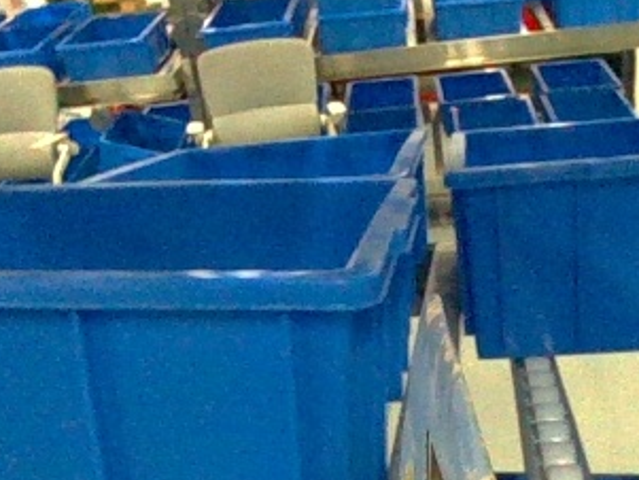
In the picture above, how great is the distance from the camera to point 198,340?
39.7 centimetres

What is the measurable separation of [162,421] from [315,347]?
0.281 feet

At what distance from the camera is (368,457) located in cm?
42.3

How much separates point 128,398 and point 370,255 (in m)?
0.135

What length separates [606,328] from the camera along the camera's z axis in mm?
732

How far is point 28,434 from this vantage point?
0.425 m

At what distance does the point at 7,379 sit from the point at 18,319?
3.3 centimetres

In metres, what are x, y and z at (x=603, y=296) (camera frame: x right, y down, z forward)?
(0.247, 0.048, 0.726)

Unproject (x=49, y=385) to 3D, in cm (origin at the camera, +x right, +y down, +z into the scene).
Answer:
(-12.9, 7.1, 41.5)

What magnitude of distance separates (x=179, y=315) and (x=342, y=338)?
0.247 feet

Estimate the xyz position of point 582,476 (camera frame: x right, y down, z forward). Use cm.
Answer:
(17.0, 15.2, 52.4)

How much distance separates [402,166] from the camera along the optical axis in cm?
80.0

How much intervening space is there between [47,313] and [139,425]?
0.068 metres

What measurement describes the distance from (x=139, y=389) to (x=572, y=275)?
440 millimetres

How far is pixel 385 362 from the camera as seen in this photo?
446 mm

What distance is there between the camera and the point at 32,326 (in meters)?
0.409

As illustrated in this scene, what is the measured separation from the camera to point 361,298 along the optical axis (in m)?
0.377

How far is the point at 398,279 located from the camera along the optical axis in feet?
1.594
